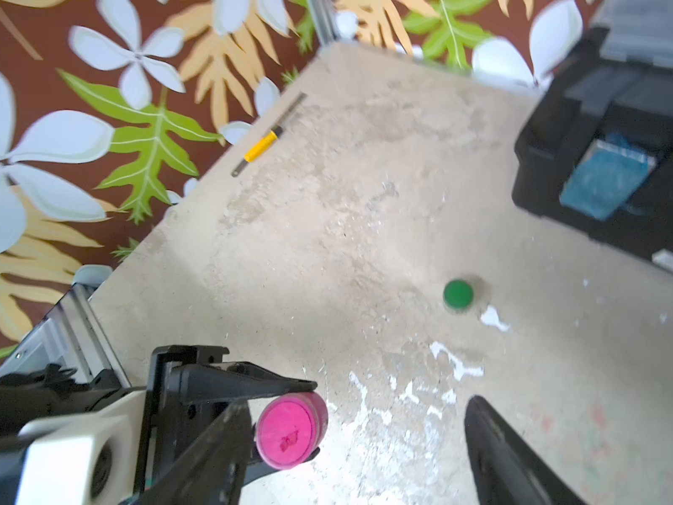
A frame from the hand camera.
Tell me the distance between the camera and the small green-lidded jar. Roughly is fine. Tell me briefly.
I'd say 321 mm.
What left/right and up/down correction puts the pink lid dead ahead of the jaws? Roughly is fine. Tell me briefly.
Shift 39 mm to the left and 59 mm down.
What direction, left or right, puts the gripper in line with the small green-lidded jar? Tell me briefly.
Right, I think.
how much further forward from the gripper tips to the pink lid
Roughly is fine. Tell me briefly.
About 35 mm.
